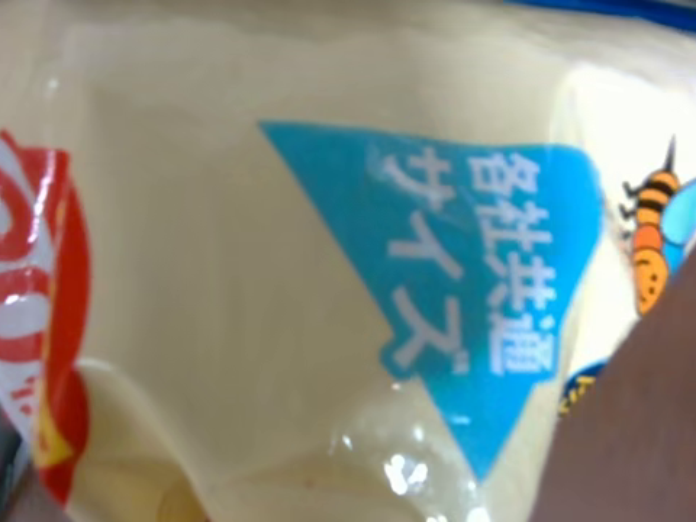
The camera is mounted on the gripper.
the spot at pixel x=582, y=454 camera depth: 23 cm
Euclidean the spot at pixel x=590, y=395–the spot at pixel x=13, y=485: 29 cm
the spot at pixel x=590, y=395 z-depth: 23 cm
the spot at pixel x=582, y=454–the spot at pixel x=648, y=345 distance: 6 cm
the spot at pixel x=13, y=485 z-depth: 23 cm
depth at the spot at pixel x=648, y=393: 23 cm
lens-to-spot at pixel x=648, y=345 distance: 24 cm
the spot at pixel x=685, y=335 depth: 24 cm
